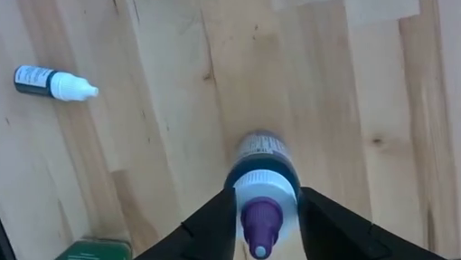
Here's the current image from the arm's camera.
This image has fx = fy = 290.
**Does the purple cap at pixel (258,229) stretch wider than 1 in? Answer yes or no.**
No

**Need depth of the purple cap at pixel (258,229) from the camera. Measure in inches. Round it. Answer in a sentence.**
The purple cap at pixel (258,229) is at a depth of 4 in.

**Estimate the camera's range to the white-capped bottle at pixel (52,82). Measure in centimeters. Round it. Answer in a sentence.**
In this image, the depth of the white-capped bottle at pixel (52,82) is roughly 18 cm.

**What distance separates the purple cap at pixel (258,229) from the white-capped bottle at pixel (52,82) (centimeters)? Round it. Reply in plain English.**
Straight-line distance, the purple cap at pixel (258,229) to the white-capped bottle at pixel (52,82): 16 cm.

